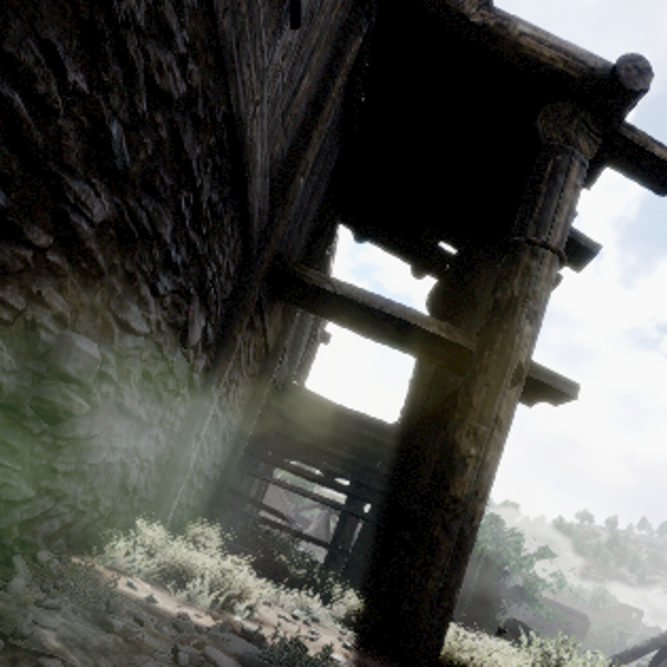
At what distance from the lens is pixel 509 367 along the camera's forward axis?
17.6 feet

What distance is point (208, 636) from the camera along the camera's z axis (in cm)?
265

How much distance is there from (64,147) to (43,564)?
4.90 feet

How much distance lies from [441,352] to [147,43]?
4.05m

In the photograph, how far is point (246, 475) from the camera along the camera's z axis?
7946mm

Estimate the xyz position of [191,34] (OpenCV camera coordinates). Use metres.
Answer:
(-0.55, -1.09, 2.63)

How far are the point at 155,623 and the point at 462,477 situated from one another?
308 cm

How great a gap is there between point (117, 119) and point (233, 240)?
2.34m

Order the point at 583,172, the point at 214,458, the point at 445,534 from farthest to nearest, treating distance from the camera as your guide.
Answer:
the point at 214,458, the point at 583,172, the point at 445,534

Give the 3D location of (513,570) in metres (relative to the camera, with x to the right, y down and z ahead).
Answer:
(9.99, 13.73, 39.20)

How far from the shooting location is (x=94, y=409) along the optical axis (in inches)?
114

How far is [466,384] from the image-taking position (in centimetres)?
542

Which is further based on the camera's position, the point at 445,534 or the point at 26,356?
the point at 445,534

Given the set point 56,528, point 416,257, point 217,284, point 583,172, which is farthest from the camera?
point 416,257

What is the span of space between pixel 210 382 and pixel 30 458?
8.86 ft

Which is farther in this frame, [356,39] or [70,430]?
[356,39]

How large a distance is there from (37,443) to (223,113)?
176cm

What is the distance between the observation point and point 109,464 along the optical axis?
3.36m

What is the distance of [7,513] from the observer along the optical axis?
7.79 ft

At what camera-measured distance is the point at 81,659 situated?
69.9 inches

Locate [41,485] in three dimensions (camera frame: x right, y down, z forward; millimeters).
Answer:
(-1212, 633, 2598)

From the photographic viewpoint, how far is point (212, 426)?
591cm
